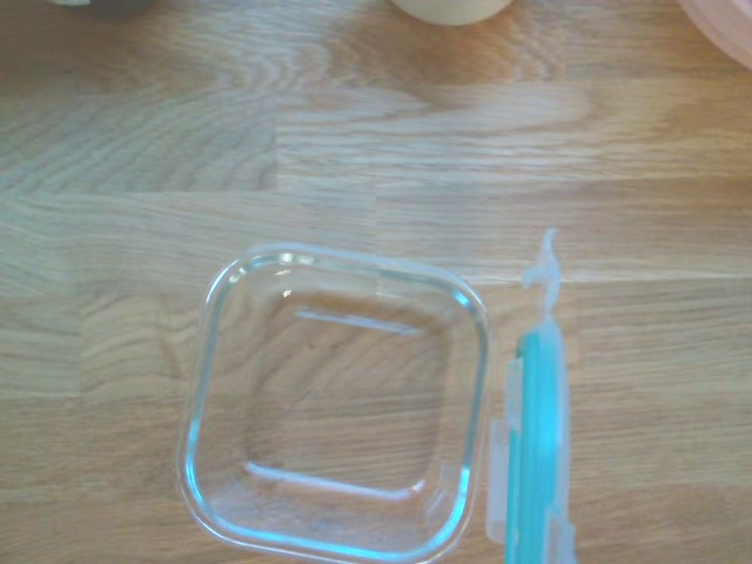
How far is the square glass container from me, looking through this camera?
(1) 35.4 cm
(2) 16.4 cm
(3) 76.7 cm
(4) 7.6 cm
(1)
